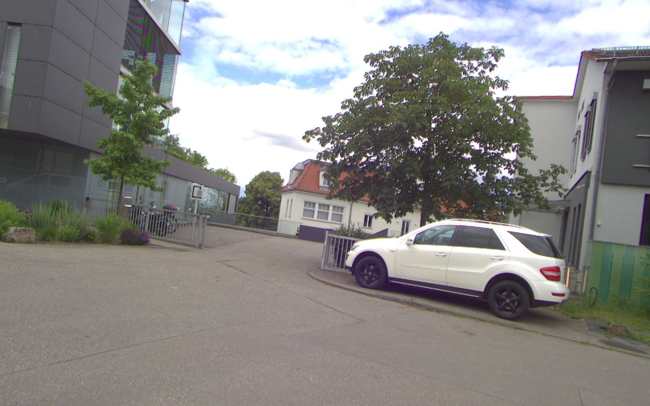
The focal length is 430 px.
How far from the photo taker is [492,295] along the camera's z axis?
8378 millimetres

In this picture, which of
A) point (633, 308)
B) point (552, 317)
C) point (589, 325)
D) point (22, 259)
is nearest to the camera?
point (22, 259)

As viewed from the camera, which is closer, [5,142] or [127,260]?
[127,260]

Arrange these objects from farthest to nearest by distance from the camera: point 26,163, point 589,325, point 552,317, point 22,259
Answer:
point 26,163
point 552,317
point 589,325
point 22,259

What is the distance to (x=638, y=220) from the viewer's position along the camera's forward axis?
1408cm

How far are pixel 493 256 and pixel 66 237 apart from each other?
33.8 ft

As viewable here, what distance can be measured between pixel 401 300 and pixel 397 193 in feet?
14.6

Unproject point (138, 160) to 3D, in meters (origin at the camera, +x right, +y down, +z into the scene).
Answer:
(-5.57, -1.22, 12.66)

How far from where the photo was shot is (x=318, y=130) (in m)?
14.5

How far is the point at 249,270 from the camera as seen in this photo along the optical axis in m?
10.7

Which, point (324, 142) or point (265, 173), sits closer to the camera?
point (324, 142)

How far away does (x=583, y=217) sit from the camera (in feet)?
48.4

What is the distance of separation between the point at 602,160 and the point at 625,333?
8.11 meters

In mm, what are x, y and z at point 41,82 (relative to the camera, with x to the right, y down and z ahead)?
(-8676, -3542, 12928)

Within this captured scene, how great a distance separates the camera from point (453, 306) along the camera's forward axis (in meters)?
8.81

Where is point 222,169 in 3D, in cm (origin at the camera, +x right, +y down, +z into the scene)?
(-1776, -548, 7379)

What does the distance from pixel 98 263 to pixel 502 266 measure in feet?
25.8

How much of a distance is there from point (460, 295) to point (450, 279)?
38 centimetres

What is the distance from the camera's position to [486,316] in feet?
27.2

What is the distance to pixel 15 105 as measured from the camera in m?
13.0

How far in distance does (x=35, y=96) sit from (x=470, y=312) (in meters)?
13.6

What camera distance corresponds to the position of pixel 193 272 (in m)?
9.02

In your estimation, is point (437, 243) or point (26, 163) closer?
point (437, 243)
